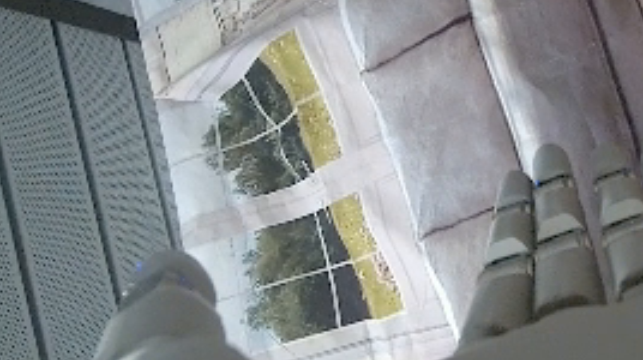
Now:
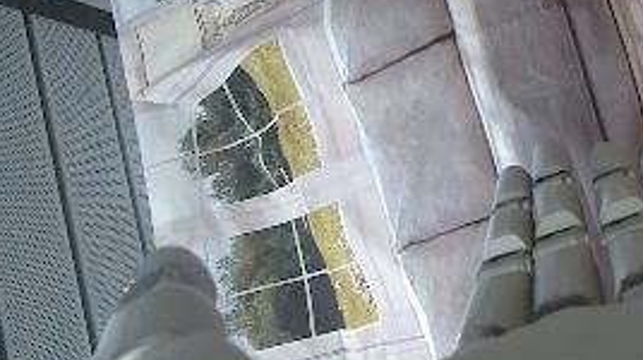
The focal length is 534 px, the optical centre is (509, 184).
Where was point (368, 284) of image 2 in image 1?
[391, 273]
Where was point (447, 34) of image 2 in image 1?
[463, 17]
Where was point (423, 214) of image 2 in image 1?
[444, 200]
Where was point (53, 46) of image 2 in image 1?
[80, 53]
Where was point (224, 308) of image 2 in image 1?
[246, 303]
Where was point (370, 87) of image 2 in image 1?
[388, 74]
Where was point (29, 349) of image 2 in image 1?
[68, 347]
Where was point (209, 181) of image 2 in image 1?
[233, 176]
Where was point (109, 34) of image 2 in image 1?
[133, 40]
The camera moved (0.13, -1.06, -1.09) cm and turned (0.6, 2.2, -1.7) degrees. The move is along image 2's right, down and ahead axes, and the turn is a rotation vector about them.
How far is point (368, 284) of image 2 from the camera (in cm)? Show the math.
In image 1: (391, 273)
Lens distortion: small, but non-square pixels can throw off triangulation
Depth ≈ 64.7 cm
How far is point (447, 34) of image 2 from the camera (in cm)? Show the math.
In image 1: (463, 17)
Lens distortion: small, but non-square pixels can throw off triangulation
Depth ≈ 58.2 cm
